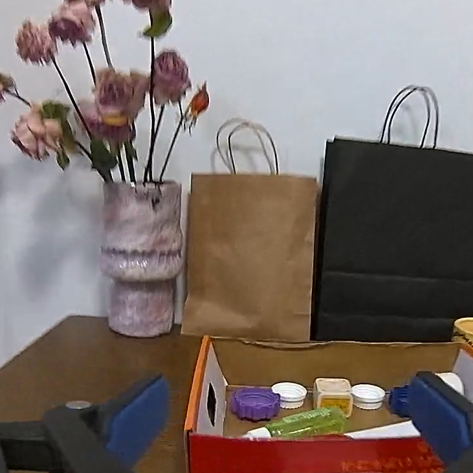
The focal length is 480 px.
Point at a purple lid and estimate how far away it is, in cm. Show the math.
Pixel: (252, 402)
Opposite edges: (230, 404), (280, 404)
Span in pixels = 280 - 230 = 50 px
Real span ≈ 5.5 cm
Depth = focal length * real span / span in pixels = 480 * 5.5 / 50 = 52.8 cm
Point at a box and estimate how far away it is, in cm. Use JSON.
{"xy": [230, 470], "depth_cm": 34.6}
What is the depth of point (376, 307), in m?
0.731
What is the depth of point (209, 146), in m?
0.794
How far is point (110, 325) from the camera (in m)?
0.753
